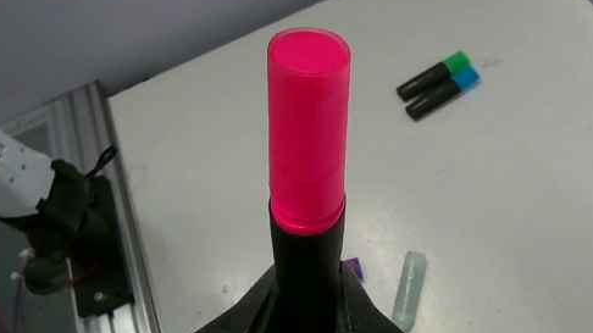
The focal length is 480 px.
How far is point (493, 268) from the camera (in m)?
0.526
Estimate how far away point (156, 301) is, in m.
0.584
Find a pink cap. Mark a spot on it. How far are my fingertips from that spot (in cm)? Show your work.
Where the fingertips would meet: at (310, 275), depth ≈ 14.9 cm
Pink cap: at (309, 60), depth ≈ 8.1 cm
Ahead = object depth − fingertip depth = 8.1 − 14.9 = -6.8 cm
Right of the fingertips ≈ 0.2 cm
Down from the fingertips ≈ -4.5 cm
Straight-line distance = √(ahead² + right² + down²) = √((-6.8)² + 0.2² + (-4.5)²) = 8.2 cm
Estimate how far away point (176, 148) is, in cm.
68.6
